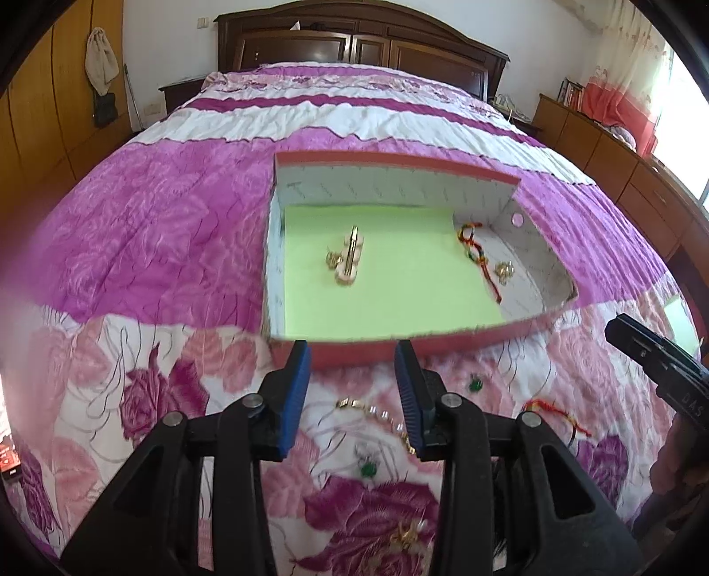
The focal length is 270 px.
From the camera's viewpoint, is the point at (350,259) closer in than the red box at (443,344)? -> no
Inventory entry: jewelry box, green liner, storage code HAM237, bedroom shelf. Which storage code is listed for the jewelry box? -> The jewelry box's storage code is HAM237.
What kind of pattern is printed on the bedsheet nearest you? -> Large flowers
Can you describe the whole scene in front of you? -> I'm looking at a bed with a purple, pink and white floral cover, in a bedroom with a dark wooden headboard and wooden cabinets. An open box lined with light green sits on the bed with a few small trinkets inside, and more jewelry-like pieces lie on the sheet nearby. My black gripper jaws with blue inner pads are in the foreground.
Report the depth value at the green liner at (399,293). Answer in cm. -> 23.7
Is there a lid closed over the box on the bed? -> No, it's open.
